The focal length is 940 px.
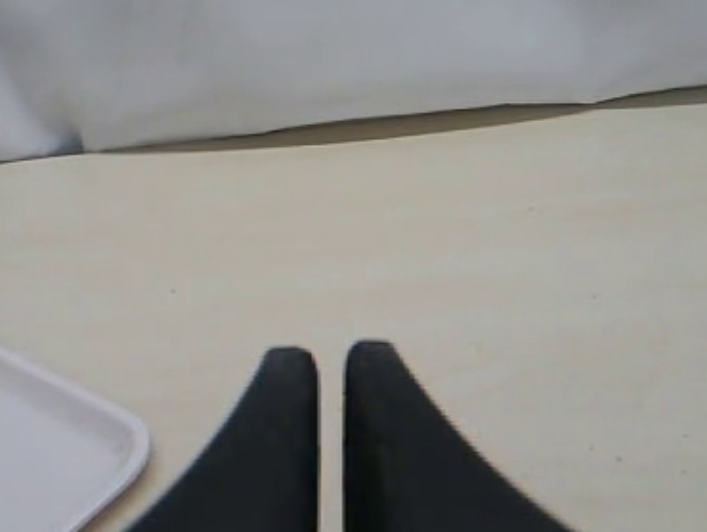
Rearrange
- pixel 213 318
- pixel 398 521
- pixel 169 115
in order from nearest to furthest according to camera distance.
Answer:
pixel 398 521, pixel 213 318, pixel 169 115

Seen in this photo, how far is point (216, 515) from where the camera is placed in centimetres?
7.7

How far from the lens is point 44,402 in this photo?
0.47 metres

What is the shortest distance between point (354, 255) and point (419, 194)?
0.08 meters

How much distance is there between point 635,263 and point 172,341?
0.805 feet

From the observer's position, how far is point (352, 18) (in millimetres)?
627

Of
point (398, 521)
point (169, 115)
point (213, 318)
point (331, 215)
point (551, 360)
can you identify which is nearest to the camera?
point (398, 521)

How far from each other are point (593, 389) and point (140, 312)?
9.63 inches

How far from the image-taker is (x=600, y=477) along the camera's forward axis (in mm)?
383

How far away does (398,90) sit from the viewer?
25.72 inches

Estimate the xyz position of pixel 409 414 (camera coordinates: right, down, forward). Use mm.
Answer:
(6, 15, 97)

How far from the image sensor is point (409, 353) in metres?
0.46

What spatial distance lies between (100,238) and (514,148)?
28.1cm

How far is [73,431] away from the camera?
17.65 inches

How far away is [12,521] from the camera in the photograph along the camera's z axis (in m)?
0.40

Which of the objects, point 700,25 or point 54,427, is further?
point 700,25

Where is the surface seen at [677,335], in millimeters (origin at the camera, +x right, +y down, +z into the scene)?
(149, 31, 451)

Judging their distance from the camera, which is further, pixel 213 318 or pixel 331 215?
pixel 331 215

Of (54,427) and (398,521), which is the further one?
(54,427)

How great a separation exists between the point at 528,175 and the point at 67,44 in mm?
335

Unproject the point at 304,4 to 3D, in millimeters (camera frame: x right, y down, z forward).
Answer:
(-33, -176, 624)

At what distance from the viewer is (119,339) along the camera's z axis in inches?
19.77

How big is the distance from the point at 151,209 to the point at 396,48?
0.20m
